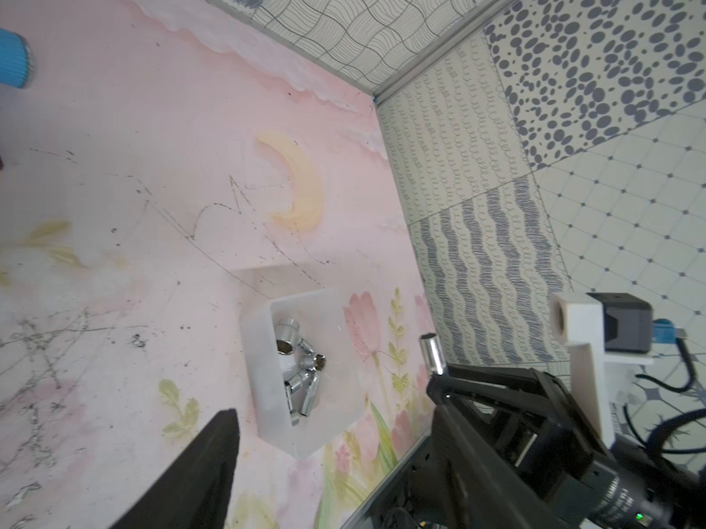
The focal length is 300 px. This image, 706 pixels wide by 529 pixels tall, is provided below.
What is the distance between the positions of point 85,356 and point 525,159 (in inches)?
29.56

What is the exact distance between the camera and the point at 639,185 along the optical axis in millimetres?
532

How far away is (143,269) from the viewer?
27.7cm

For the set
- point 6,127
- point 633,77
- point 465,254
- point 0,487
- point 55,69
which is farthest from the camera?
point 465,254

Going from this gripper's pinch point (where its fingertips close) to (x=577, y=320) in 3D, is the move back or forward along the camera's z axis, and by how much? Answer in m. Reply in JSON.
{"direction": "forward", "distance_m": 0.108}

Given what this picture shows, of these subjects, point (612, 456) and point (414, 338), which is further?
point (414, 338)

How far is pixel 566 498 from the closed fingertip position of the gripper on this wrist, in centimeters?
18.6

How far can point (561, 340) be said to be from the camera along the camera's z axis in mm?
216

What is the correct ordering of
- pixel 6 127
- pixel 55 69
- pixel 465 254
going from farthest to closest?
pixel 465 254 > pixel 55 69 > pixel 6 127

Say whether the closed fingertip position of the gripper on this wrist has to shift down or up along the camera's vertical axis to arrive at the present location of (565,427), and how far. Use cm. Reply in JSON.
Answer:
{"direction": "down", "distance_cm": 5.2}

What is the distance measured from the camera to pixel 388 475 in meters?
0.468

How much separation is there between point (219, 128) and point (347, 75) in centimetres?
44.4

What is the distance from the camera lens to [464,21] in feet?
2.174

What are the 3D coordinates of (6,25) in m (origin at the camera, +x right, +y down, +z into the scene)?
(-0.306, -0.198, 0.237)

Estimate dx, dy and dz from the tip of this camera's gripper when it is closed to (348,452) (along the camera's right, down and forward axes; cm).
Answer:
(-0.2, 19.6, 32.2)

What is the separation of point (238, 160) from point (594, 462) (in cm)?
43.6

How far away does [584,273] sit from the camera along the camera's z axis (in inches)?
23.23

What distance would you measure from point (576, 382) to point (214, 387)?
315mm

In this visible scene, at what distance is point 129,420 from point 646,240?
2.503ft

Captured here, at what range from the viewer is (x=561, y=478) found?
0.639 feet

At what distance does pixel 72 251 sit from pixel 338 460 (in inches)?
14.76

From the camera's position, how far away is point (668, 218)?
516 mm

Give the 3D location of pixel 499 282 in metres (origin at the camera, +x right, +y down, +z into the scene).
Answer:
(0.323, 0.037, 0.685)

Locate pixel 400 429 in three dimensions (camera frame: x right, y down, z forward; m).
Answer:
(0.078, 0.262, 0.517)

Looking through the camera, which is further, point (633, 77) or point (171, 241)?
point (633, 77)

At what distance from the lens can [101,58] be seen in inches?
11.41

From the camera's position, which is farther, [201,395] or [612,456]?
[201,395]
